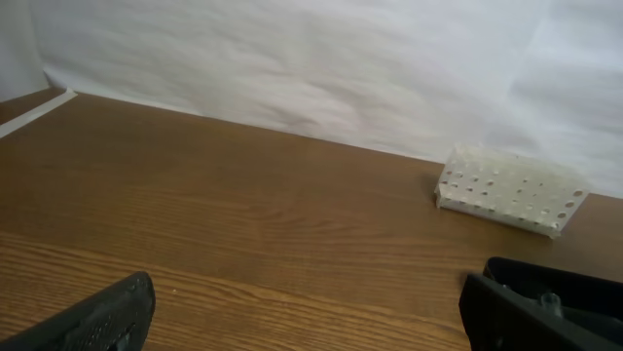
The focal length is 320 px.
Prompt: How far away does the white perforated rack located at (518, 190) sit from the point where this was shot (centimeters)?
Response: 44.9 centimeters

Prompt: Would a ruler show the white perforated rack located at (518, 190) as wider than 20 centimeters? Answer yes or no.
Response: no

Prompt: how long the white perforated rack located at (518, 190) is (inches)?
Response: 7.4 inches

